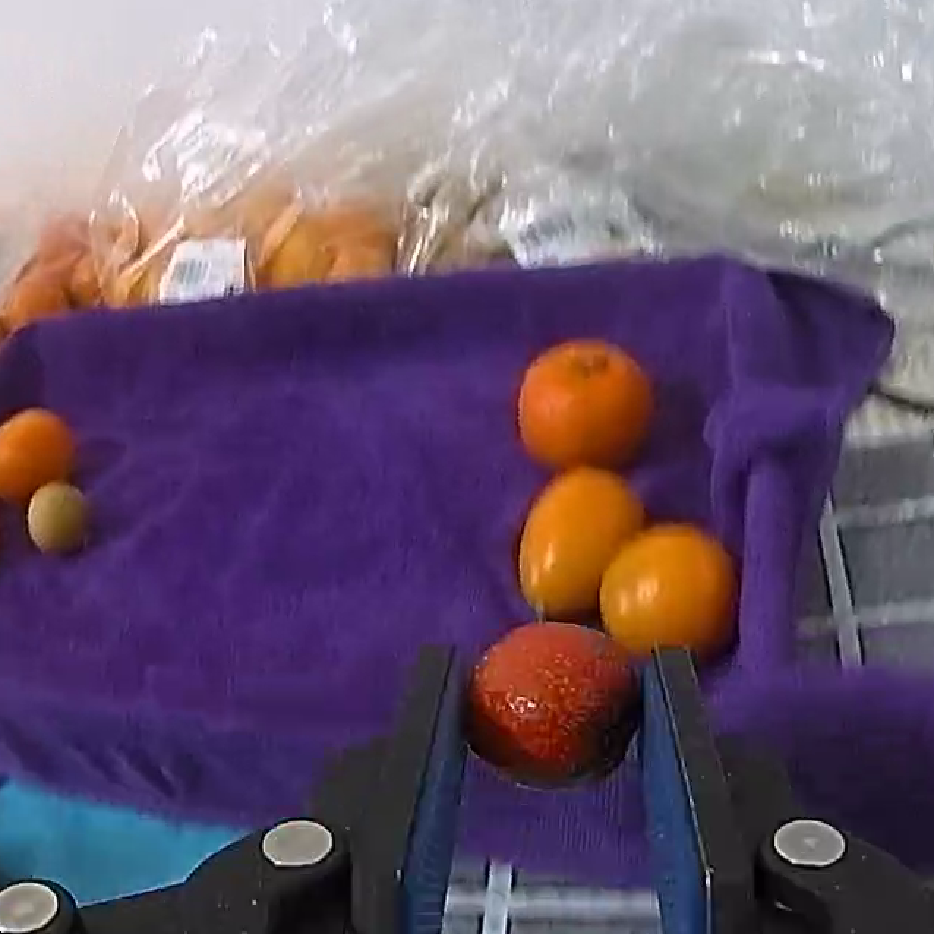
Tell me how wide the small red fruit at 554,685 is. Probably around 2.0 centimeters.
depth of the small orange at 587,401 Approximately 27.0 centimeters.
